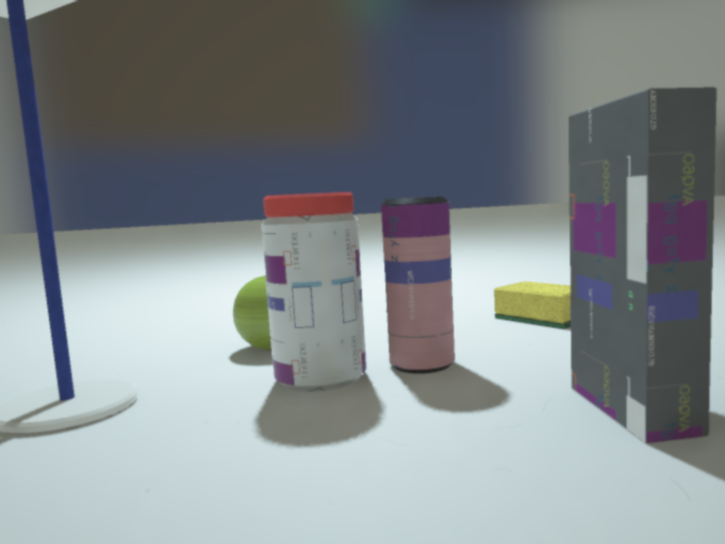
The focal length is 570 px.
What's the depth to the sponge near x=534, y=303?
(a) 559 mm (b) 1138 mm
a
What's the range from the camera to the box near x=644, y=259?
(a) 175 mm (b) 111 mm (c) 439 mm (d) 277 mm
d
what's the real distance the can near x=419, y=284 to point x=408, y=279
9 mm
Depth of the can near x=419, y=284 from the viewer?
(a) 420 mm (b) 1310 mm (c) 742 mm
a
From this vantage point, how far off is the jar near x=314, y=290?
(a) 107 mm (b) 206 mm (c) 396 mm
c
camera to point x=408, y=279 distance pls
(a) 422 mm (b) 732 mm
a
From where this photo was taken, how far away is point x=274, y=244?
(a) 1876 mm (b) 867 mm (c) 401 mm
c
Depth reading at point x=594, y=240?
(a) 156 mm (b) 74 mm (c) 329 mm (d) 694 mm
c
